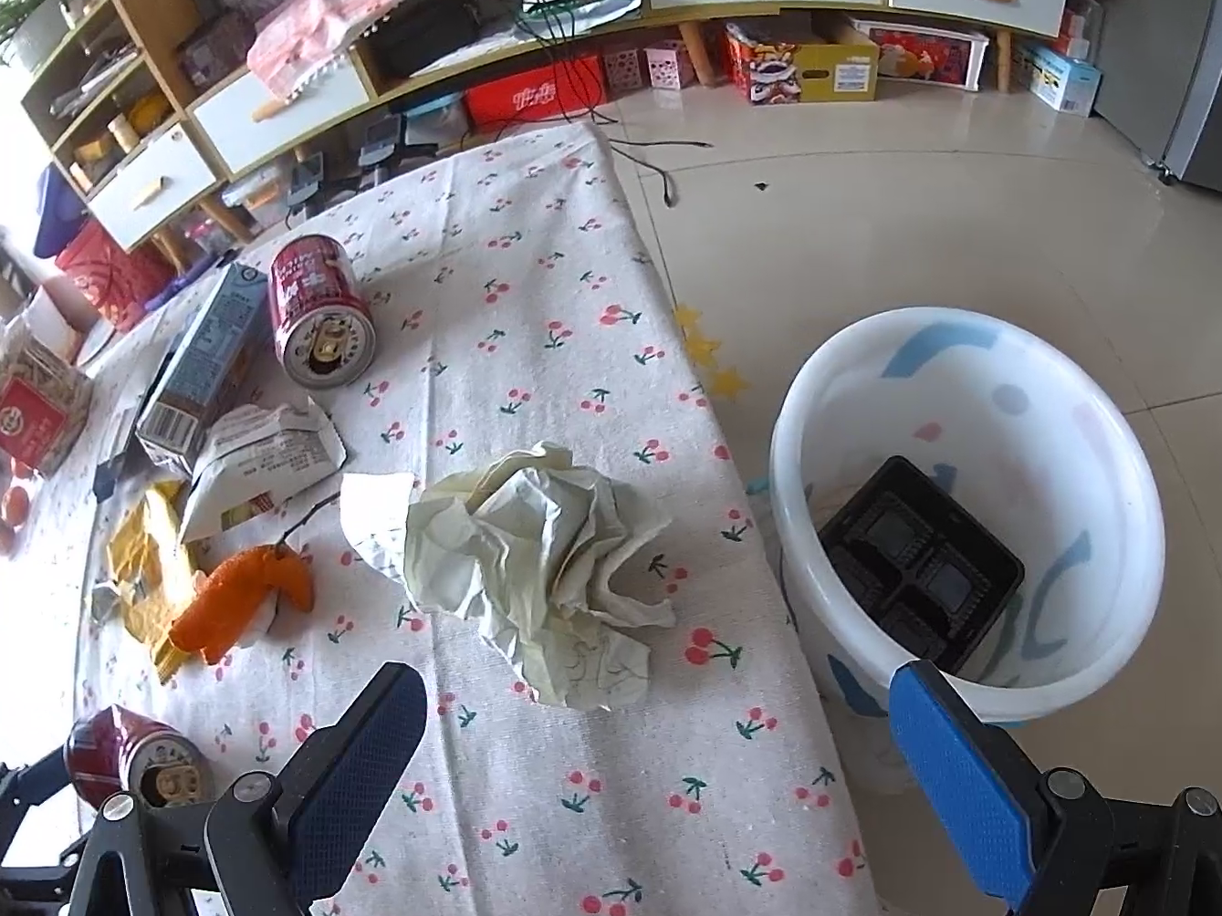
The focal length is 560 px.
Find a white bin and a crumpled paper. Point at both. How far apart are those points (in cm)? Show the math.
White bin: pixel (1111, 451), depth ≈ 20.6 cm
Crumpled paper: pixel (547, 569), depth ≈ 15.5 cm
Offset across the image ≈ 25.3 cm
Depth offset = 20.6 − 15.5 = 5.1 cm
Total distance = √(offset across the image² + depth offset²) = √(25.3² + 5.1²) = 25.8 cm
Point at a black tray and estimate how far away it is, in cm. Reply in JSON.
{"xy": [919, 569], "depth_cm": 32.3}
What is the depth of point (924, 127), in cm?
80.8
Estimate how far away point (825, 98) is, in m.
0.85
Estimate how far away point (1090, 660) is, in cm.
16.6
